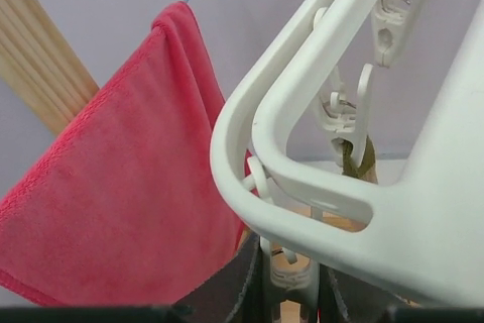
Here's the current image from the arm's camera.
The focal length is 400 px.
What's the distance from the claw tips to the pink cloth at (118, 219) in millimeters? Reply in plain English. I estimate 200 mm.
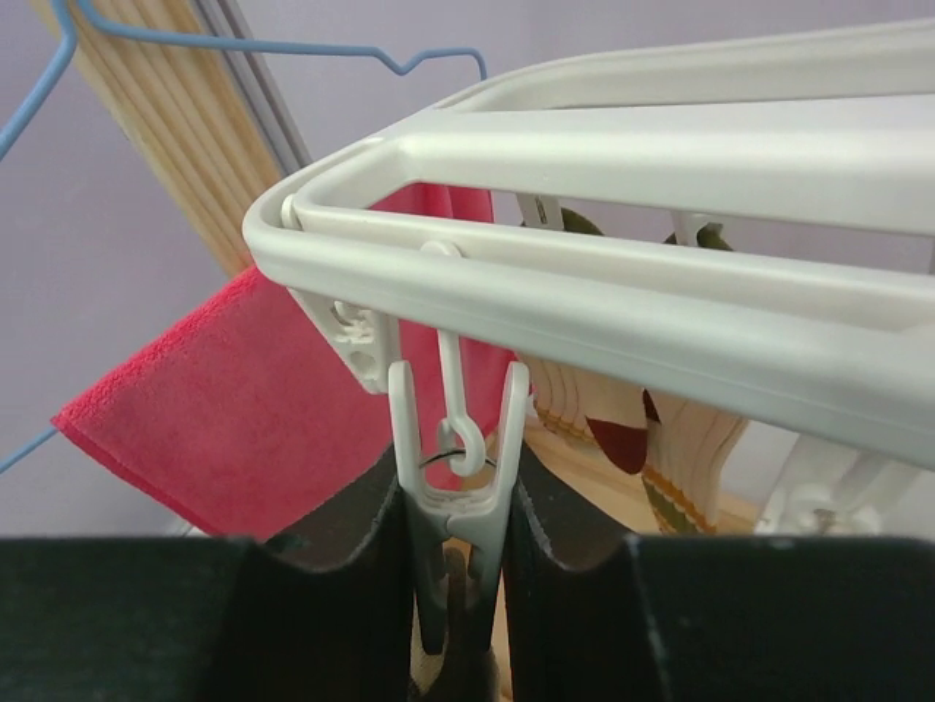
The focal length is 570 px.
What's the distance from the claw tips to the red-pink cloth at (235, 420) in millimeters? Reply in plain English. I estimate 182 mm.
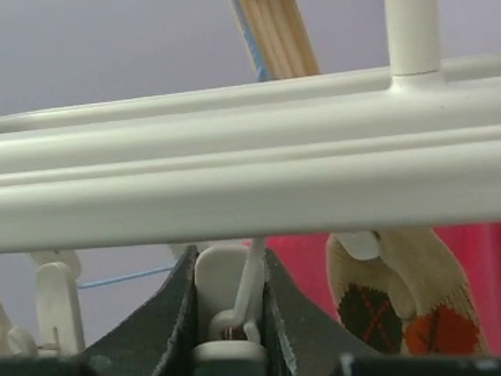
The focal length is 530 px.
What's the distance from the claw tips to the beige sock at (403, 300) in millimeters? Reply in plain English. I estimate 80 mm.
